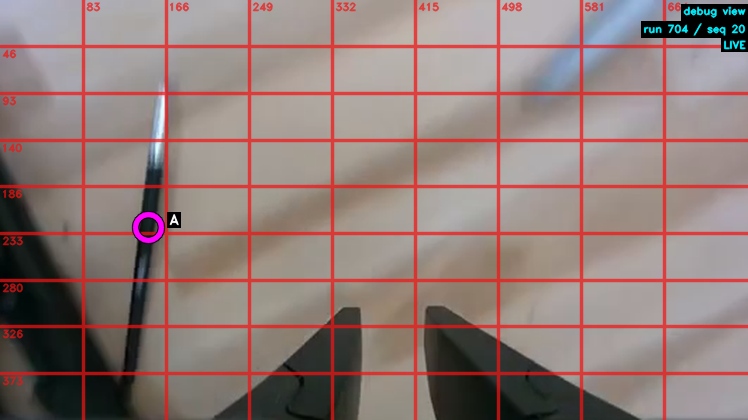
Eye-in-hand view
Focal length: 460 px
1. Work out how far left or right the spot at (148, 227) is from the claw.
left by 10.1 cm
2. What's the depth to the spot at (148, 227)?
20.1 cm
